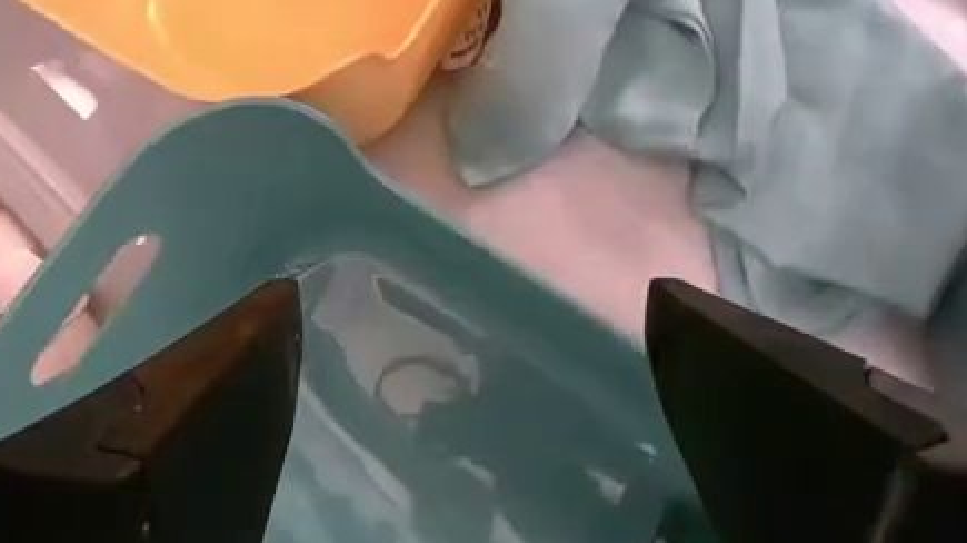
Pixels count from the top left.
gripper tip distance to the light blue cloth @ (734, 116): 204 mm
